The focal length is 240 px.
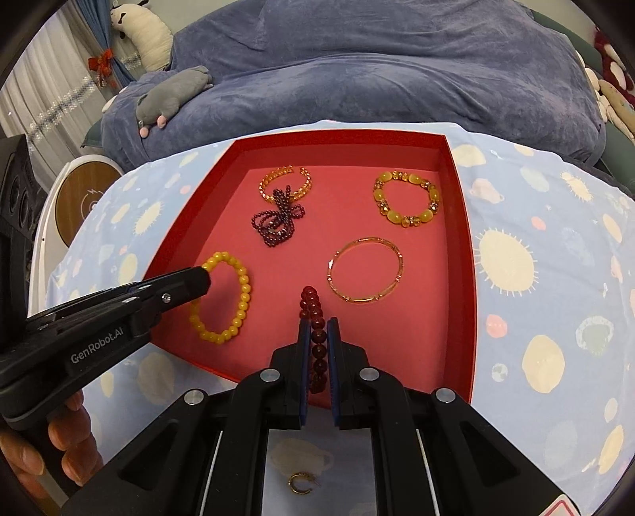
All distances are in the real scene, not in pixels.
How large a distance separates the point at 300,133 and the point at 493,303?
24.6 centimetres

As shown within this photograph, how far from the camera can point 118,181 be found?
0.463m

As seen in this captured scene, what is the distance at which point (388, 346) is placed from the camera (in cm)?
15.5

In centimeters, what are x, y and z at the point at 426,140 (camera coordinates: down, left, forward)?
(-12.7, -10.8, 20.6)

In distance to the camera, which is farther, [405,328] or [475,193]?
[475,193]

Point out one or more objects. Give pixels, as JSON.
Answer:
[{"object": "small gold earring", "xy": [302, 482]}, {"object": "dark red bead bracelet", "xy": [314, 306]}, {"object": "orange bracelet", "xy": [286, 181]}, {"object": "yellow bracelet", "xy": [238, 298]}, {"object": "gold bangle", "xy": [365, 270]}, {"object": "amber bead bracelet", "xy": [407, 199]}]

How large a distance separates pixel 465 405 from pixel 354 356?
0.152 ft

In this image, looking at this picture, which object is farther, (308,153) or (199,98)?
(199,98)

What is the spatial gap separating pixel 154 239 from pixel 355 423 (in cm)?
32.1

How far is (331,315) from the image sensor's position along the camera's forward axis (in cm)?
17.7

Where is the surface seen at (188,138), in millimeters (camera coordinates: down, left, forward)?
(-498, 505, 764)

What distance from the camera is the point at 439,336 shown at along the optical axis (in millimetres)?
150

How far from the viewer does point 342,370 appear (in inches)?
3.20

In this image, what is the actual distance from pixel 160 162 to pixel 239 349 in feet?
1.545

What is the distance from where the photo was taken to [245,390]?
67 millimetres

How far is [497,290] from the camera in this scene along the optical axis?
15.5 cm

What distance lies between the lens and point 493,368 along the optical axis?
12.8cm
